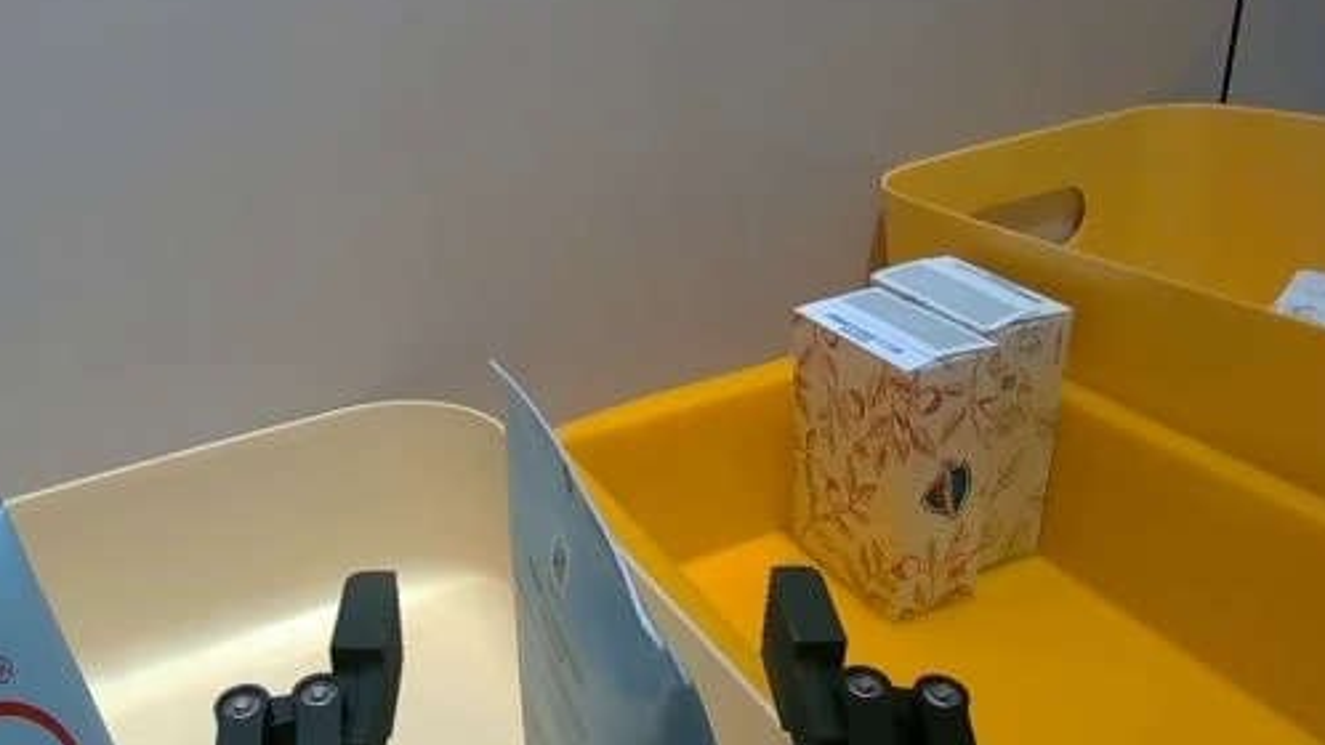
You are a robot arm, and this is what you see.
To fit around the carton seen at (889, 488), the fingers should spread 6.5 cm.
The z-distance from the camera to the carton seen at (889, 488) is 33.9 cm.
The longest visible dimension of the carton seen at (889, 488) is 11.0 cm.
